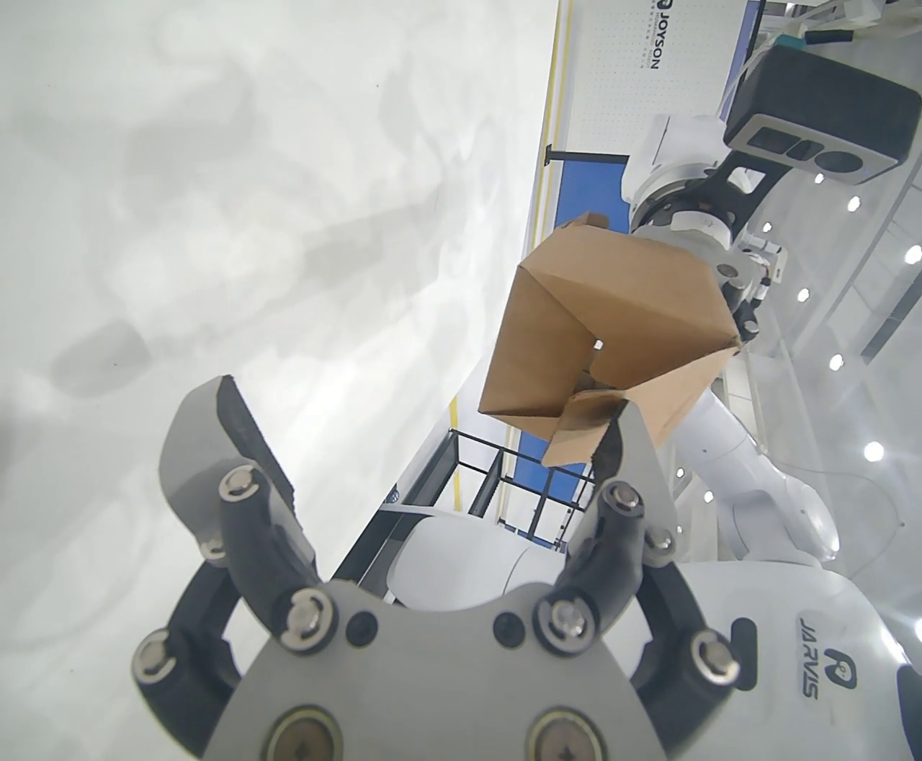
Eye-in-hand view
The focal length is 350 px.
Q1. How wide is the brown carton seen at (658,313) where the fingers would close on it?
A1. ~9 cm.

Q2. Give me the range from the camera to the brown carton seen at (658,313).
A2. ~12 cm.

